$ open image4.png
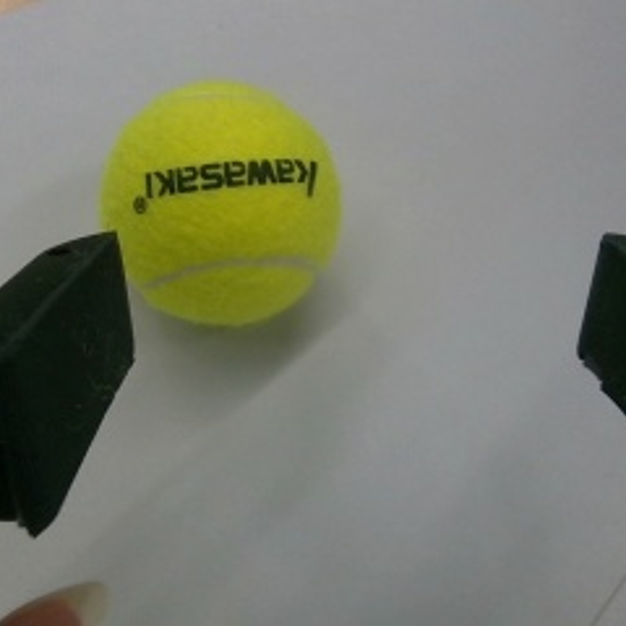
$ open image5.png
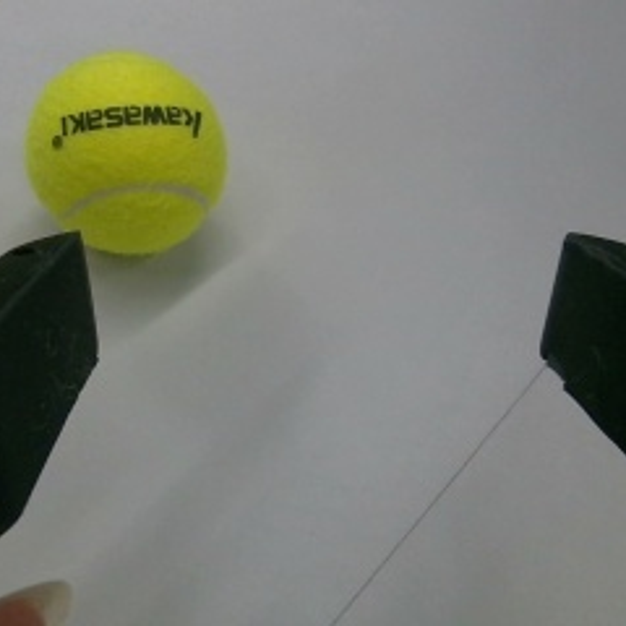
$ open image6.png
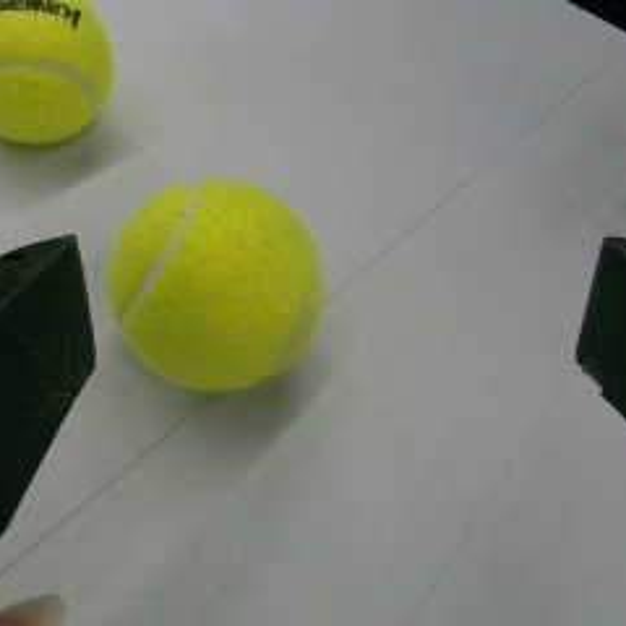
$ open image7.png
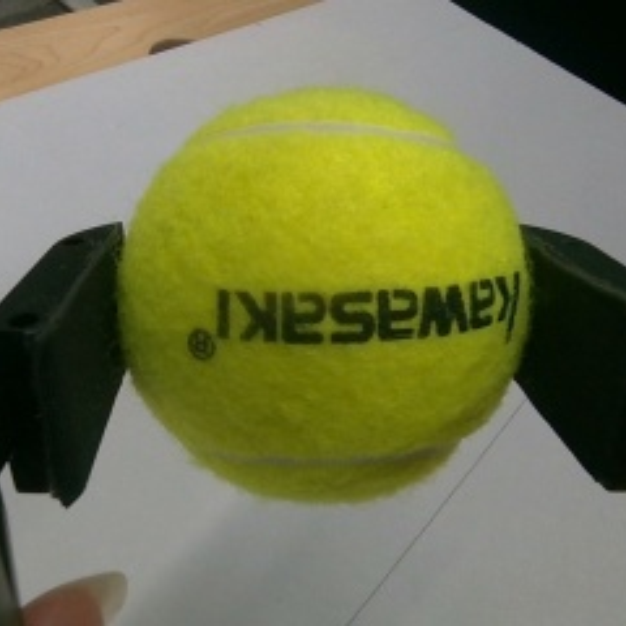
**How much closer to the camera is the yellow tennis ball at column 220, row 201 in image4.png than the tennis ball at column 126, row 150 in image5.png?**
3.4 cm

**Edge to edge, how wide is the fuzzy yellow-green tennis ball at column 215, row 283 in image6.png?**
6.1 cm

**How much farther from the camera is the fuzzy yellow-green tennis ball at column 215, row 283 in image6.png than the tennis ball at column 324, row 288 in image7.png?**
8.8 cm

